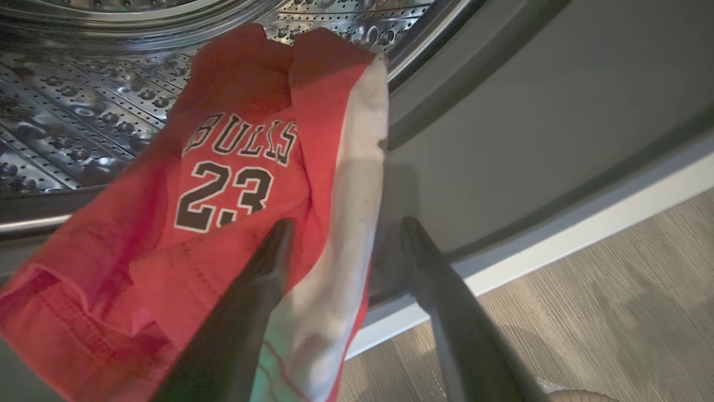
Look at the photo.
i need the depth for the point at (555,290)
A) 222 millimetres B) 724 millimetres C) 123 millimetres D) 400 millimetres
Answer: D)
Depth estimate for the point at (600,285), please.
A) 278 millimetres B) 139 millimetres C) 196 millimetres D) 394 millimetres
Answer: D)
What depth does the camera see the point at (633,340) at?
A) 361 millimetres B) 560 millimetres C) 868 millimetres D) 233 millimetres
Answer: A)
